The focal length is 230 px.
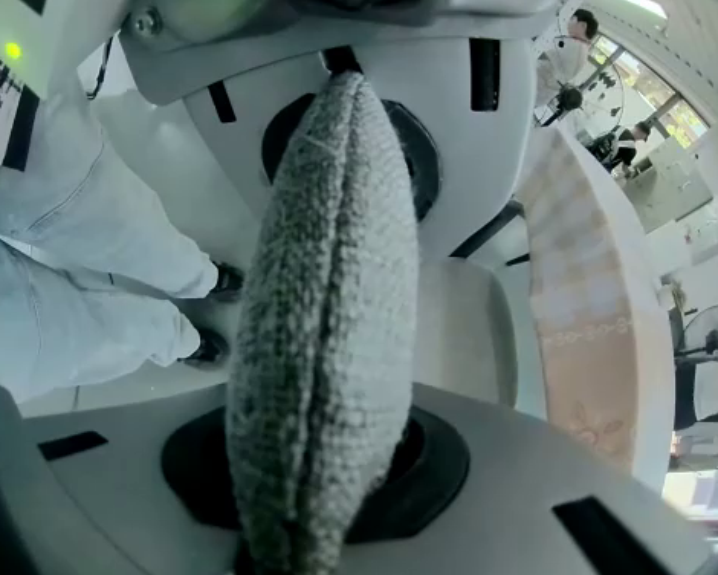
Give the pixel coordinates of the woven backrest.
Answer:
(330,378)

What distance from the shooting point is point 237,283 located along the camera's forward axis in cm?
78.9

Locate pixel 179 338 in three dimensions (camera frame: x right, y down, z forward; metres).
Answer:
(-0.527, 0.170, 0.565)

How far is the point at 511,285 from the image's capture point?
129.3 cm

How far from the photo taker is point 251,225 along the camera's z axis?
2.896 ft

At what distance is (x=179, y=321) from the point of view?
57.3 cm

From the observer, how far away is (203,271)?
635 mm

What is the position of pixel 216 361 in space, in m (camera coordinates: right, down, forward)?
(-0.490, 0.276, 0.708)

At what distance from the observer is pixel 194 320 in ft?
2.42

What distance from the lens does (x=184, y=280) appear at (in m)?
0.57

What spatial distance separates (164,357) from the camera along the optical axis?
1.728 ft
